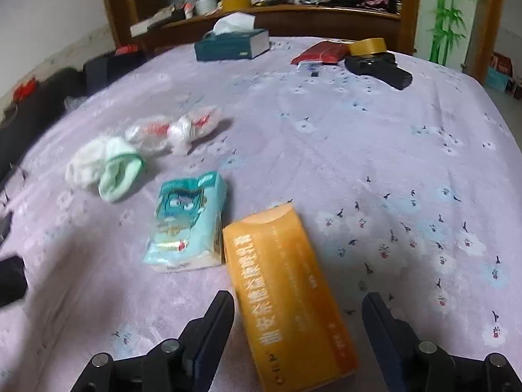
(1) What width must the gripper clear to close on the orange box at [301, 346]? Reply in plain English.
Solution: Somewhere near 0.045 m.
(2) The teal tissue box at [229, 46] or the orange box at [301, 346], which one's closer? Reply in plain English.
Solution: The orange box is closer.
